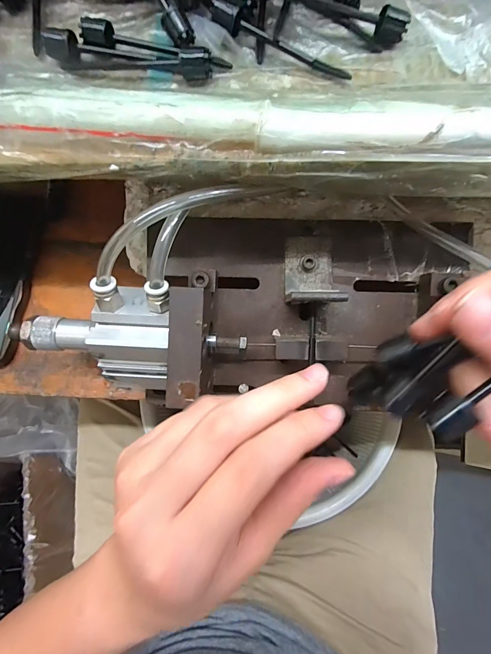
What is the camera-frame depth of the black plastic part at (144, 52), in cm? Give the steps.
Edges: (41, 46), (232, 65)
Real size across the line of sight ~ 10.8 cm
Size in pixels = sqrt((232 - 41)**2 + (65 - 46)**2) = 192 px
Focal length ~ 330 px
Depth = focal length * real size / size in pixels = 330 * 10.8 / 192 = 18.6 cm
